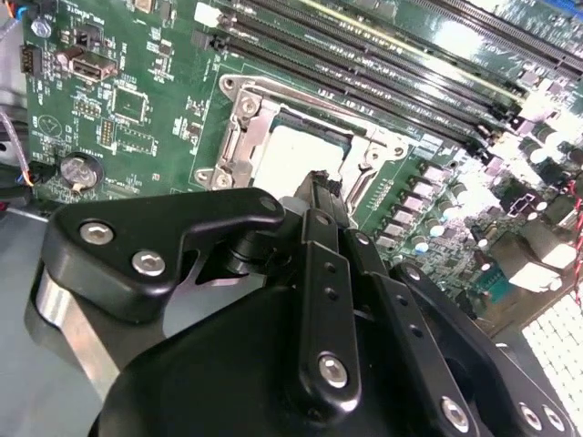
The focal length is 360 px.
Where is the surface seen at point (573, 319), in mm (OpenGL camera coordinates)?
(152, -56, -192)

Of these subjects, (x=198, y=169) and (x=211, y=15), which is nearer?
(x=211, y=15)

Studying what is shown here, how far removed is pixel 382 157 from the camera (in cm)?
19.0

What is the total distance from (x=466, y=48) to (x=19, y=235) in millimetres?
258

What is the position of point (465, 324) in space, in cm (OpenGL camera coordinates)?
(5.1, -3.2, -10.5)

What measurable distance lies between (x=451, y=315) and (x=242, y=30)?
0.140 meters

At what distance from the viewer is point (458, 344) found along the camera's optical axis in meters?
0.099

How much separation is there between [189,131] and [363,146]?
0.300 feet

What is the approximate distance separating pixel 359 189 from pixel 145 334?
0.152 meters

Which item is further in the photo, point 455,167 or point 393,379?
point 455,167

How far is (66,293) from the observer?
0.072m

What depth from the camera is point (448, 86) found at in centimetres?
16.9

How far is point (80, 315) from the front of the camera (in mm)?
70

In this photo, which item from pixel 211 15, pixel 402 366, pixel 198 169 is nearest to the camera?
pixel 402 366

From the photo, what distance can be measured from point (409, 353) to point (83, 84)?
19.0 cm

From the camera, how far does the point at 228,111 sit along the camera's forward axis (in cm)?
18.3

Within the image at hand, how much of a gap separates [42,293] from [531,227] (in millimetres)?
238

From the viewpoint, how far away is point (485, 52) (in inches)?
6.35

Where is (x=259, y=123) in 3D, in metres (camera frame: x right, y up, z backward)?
(-0.015, 0.046, -0.179)

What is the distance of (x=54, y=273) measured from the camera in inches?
2.83

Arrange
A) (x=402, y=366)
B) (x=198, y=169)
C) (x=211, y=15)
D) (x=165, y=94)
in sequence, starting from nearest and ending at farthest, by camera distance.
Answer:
(x=402, y=366), (x=211, y=15), (x=165, y=94), (x=198, y=169)

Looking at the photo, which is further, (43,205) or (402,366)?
(43,205)

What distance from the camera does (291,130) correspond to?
0.180 metres
